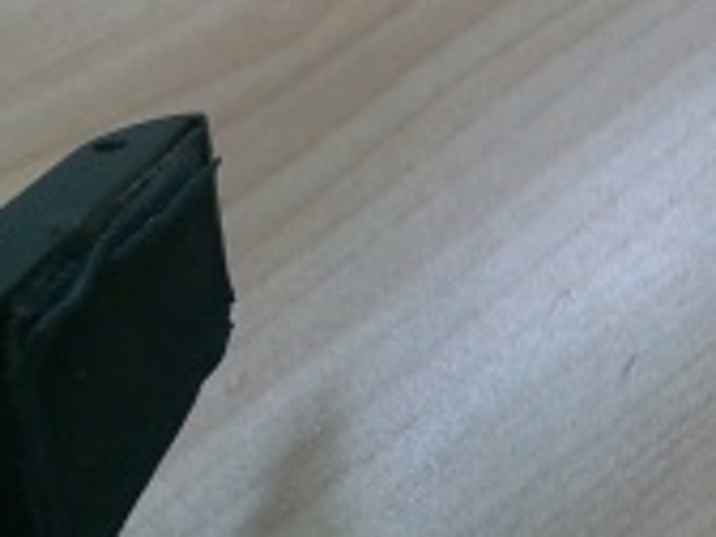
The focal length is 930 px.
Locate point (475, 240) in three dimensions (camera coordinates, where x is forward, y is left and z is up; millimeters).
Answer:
(143, -18, 4)

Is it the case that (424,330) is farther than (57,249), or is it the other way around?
(424,330)

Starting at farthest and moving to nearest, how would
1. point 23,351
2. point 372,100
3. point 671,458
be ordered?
point 372,100, point 671,458, point 23,351

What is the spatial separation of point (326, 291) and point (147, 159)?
0.182 ft

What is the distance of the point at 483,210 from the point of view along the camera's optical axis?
0.477 ft

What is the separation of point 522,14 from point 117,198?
98mm

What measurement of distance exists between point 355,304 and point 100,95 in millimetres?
59

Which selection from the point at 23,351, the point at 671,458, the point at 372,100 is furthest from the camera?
the point at 372,100

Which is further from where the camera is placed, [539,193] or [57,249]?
[539,193]

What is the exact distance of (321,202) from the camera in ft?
0.49

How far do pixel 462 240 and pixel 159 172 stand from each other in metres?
0.06

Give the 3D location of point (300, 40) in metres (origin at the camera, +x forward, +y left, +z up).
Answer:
(0.164, 0.010, 0.040)

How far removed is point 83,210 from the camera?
8.3 cm

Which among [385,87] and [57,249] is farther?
[385,87]

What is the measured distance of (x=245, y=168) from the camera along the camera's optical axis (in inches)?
6.07

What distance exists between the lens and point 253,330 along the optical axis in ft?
0.47

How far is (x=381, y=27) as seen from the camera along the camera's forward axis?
163mm

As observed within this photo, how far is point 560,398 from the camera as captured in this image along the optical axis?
13.1 cm

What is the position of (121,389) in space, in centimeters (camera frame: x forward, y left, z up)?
(8.4, 1.9, -1.0)

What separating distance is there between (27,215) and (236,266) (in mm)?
65

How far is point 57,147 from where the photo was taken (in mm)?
160

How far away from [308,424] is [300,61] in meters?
0.06

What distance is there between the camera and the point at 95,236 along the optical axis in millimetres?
82
